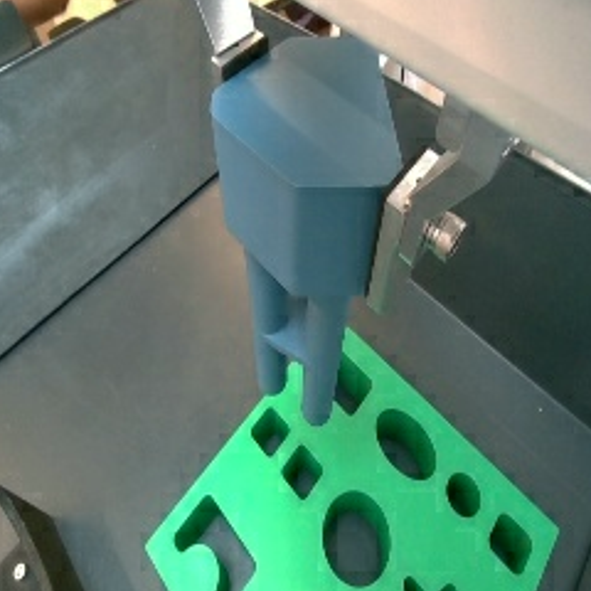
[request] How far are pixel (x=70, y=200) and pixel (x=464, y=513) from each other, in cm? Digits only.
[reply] 50.1
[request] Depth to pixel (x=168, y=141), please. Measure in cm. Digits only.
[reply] 52.9
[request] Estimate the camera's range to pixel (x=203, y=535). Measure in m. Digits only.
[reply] 0.340
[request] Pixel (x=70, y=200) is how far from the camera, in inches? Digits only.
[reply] 18.4
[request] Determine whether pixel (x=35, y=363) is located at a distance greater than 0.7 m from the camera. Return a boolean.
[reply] false
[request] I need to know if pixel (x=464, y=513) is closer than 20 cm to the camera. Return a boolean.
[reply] false
